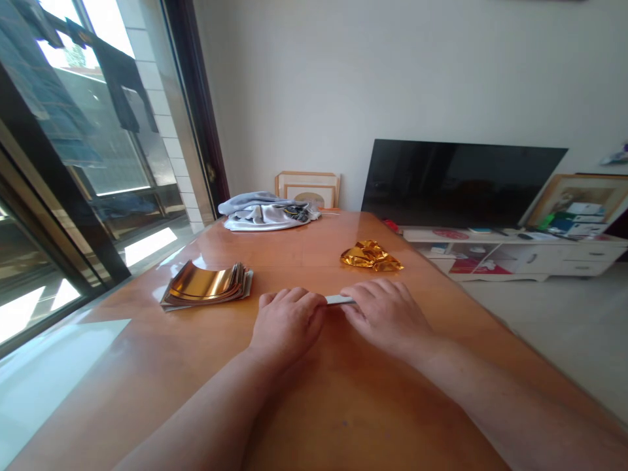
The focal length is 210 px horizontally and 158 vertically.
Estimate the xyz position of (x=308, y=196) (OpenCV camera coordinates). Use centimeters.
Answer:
(-3.4, -39.8, 162.9)

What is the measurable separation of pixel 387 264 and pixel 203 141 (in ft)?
4.331

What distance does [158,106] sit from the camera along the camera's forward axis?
1.141m

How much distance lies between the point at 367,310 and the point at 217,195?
142.0cm

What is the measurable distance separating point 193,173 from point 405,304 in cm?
149.9

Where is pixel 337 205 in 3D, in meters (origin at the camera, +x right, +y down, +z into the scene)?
(0.189, -0.316, 1.661)

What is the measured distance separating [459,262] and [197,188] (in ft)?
7.254

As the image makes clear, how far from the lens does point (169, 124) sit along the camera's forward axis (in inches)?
46.65

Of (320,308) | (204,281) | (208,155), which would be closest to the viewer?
(320,308)

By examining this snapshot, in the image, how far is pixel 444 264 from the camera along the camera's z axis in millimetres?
1561

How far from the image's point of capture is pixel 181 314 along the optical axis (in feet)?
1.365

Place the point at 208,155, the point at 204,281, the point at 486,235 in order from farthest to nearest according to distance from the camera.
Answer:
the point at 486,235, the point at 208,155, the point at 204,281

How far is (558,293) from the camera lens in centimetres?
194.6

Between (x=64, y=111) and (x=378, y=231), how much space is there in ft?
6.936

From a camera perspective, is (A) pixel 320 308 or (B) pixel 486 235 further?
(B) pixel 486 235

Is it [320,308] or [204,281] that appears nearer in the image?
[320,308]

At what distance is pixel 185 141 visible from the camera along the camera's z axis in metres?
1.204

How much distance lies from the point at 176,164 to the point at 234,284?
135.5 centimetres

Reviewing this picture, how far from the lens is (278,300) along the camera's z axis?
0.299 meters

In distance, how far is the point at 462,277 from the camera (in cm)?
174.5

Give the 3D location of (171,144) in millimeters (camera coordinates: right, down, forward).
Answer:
(-813, -691, 1246)

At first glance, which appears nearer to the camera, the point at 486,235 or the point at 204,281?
the point at 204,281

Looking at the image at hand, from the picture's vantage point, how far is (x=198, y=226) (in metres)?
1.628
